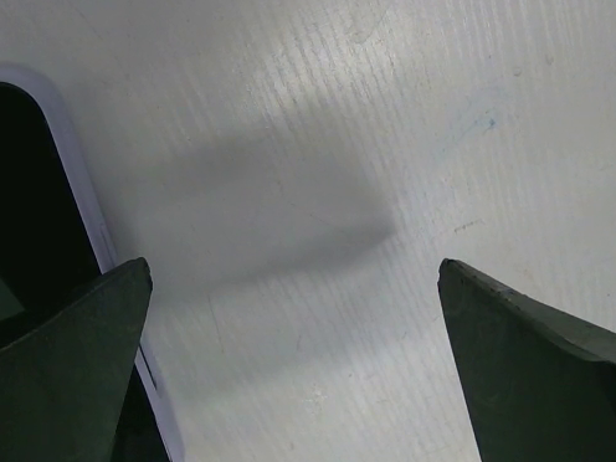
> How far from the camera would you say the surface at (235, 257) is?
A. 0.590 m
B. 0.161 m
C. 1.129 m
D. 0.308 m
B.
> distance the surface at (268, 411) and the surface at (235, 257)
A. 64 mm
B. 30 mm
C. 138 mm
A.
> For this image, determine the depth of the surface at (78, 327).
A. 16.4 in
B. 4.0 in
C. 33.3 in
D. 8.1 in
B.
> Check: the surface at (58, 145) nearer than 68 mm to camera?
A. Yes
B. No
B.
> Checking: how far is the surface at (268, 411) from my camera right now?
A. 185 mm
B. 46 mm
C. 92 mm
A.
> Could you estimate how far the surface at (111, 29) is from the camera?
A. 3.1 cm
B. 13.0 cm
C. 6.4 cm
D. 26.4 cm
B.
